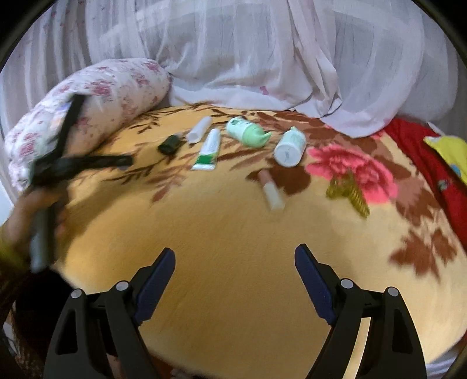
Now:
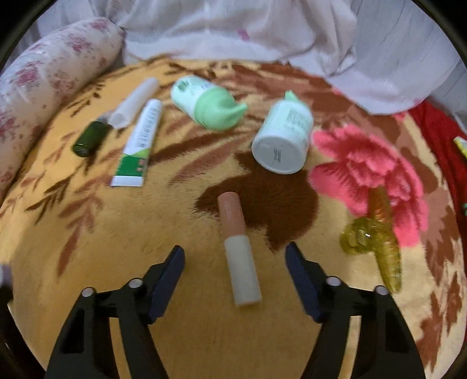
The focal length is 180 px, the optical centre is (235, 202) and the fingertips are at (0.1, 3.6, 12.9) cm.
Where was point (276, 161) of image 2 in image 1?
[287, 159]
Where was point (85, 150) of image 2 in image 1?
[169, 150]
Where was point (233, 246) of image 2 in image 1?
[268, 186]
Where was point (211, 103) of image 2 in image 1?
[252, 131]
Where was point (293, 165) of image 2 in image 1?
[295, 160]
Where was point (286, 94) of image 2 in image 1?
[291, 128]
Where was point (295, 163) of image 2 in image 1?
[296, 158]
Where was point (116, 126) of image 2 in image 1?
[190, 141]
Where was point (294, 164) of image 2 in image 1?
[296, 159]
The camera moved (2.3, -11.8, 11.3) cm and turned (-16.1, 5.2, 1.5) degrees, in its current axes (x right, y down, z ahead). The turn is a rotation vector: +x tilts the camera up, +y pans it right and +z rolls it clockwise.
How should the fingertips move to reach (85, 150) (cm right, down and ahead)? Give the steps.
Same point in image 1: (169, 150)
Lens distortion: too large to triangulate
Depth by eye ≈ 15.3 cm
Right of the camera ≈ -18.1 cm
Down from the camera ≈ -6.3 cm
Offset = (right, down, depth) - fingertips = (-18.1, -6.3, 15.3) - (0.1, 3.6, 12.9) = (-18.2, -9.9, 2.4) cm
Between the fingers? no
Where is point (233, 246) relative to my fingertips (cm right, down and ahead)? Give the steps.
Same point in image 1: (268, 186)
Lens distortion: small
With the camera's turn undone = (268, 186) rotated by (16.1, -5.2, -1.5) degrees = (252, 132)
Shift in y = 132 - 246 = -114 px
Pixels from centre = 132 - 202 = -70 px
Depth = (focal length · move down - pixels from centre · move ahead) / shift = (180 · (-11.8) - (-70) · 11.3) / (-114) = (-2124 - (-791)) / (-114) = -1333 / (-114) = 11.7 cm
Right of the camera = (x - centre x) · depth / focal length = (233 - 235) · 11.7 / 180 = -0.1 cm
Down from the camera = (y - centre y) · depth / focal length = (246 - 202) · 11.7 / 180 = 2.9 cm
Offset = (right, down, depth) - fingertips = (-0.1, 2.9, 11.7) - (0.1, 3.6, 12.9) = (-0.2, -0.7, -1.2) cm
Between the fingers? maybe
